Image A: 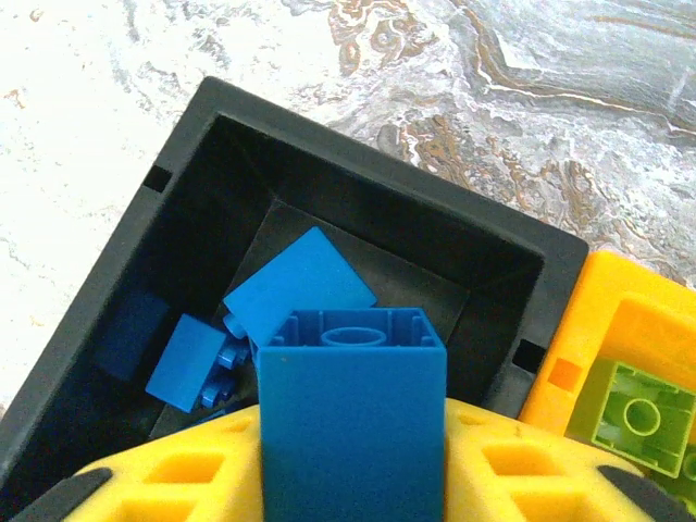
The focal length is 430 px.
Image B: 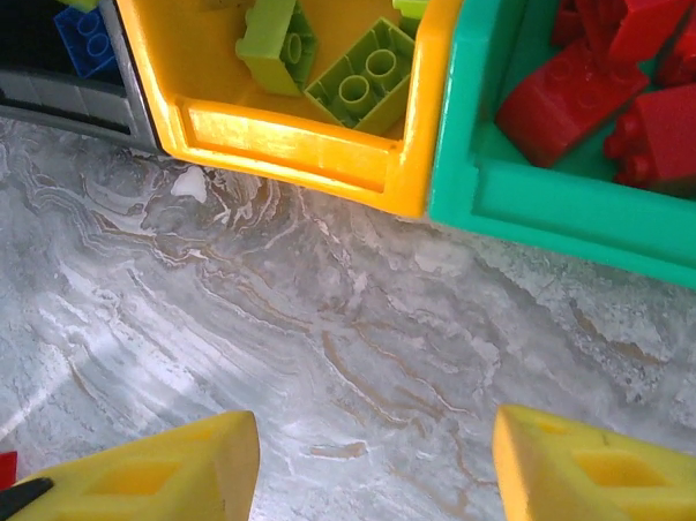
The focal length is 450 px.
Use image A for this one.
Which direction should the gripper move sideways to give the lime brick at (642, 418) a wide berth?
left
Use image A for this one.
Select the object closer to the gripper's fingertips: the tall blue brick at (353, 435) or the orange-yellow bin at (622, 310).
the tall blue brick
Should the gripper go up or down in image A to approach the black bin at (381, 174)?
up
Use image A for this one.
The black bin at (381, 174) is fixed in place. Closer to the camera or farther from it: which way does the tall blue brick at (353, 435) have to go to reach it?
farther
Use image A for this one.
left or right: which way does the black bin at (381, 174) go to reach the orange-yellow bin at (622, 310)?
right
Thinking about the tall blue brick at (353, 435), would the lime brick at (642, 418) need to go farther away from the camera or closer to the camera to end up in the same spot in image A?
closer
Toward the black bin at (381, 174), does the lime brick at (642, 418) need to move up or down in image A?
up
